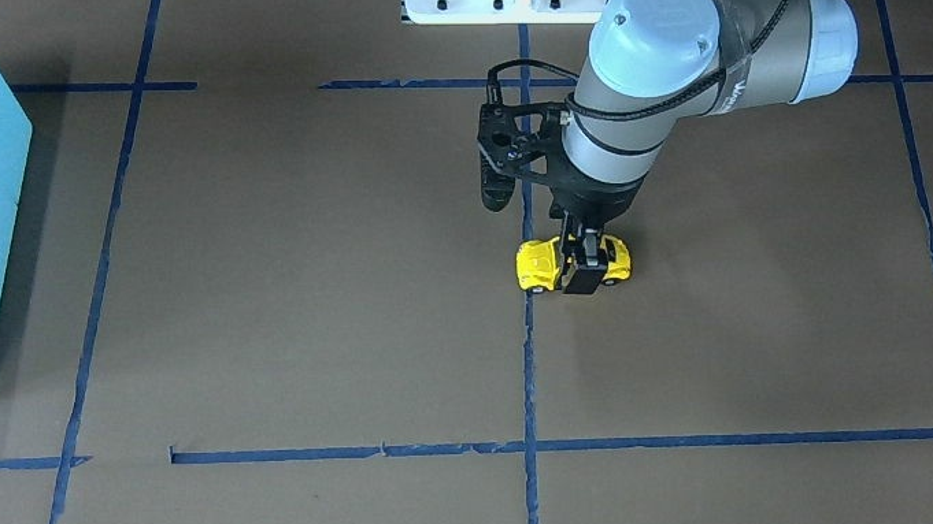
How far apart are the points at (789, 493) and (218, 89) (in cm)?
69.6
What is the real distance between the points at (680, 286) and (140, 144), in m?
0.555
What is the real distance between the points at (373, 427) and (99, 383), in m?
0.248
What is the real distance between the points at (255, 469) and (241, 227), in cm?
24.6
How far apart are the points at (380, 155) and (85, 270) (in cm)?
29.5
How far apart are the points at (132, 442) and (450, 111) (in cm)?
43.8
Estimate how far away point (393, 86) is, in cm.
98.5
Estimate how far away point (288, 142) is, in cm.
95.5
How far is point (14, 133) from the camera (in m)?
0.906
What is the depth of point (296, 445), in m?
0.825
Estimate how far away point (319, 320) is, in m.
0.877
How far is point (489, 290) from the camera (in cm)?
89.0
